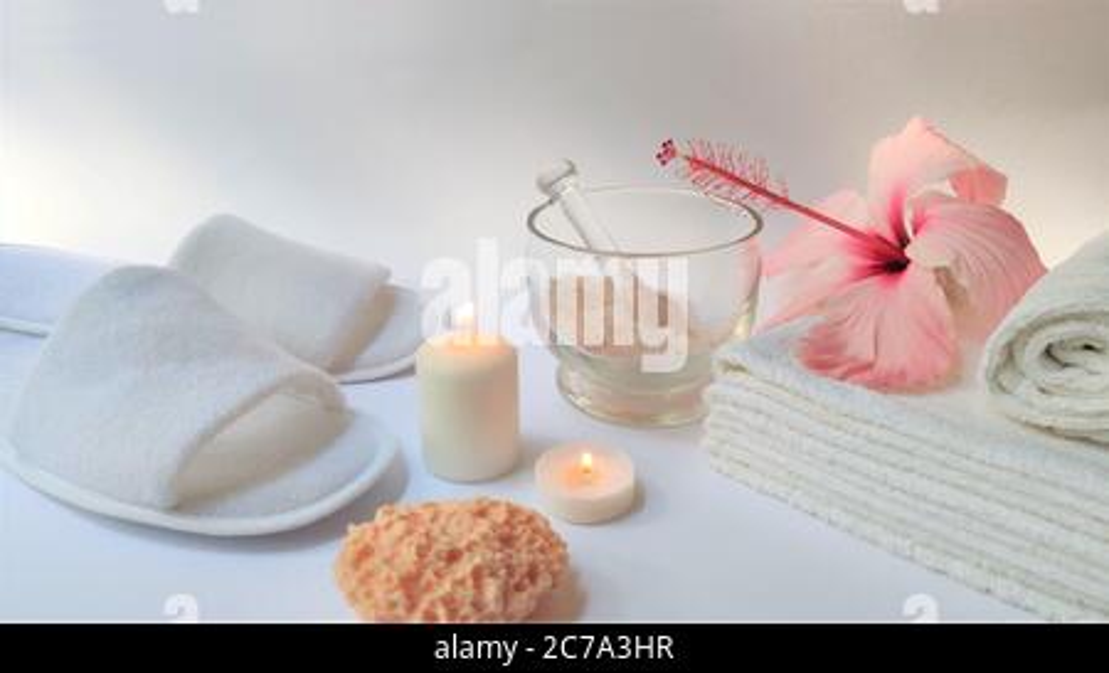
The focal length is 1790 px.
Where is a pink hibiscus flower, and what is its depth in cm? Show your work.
Location: (890, 257)
Edge pixels: (664, 159), (1023, 292)
Span in pixels = √((1023 - 664)² + (292 - 159)²) = 383 px
Physical span ≈ 15.5 cm
Distance from the camera = focal length · physical span / span in pixels = 1790 · 15.5 / 383 = 72.4 cm
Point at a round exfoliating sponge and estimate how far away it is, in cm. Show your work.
Location: (449, 563)
Edge pixels: (336, 570), (565, 555)
Span in pixels = √((565 - 336)² + (570 - 555)²) = 229 px
Physical span ≈ 8.1 cm
Distance from the camera = focal length · physical span / span in pixels = 1790 · 8.1 / 229 = 63.3 cm
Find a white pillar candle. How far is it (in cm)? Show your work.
Location: (469, 405)
Edge pixels: (464, 319), (474, 479)
Span in pixels = √((474 - 464)² + (479 - 319)²) = 160 px
Physical span ≈ 6.4 cm
Distance from the camera = focal length · physical span / span in pixels = 1790 · 6.4 / 160 = 71.6 cm
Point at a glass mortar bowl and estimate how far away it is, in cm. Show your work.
Location: (644, 299)
Edge pixels: (582, 410), (701, 195)
Span in pixels = √((701 - 582)² + (410 - 195)²) = 246 px
Physical span ≈ 10.4 cm
Distance from the camera = focal length · physical span / span in pixels = 1790 · 10.4 / 246 = 75.7 cm
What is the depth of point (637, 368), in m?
0.756
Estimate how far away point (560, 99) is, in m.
0.967
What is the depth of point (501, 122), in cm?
97.4
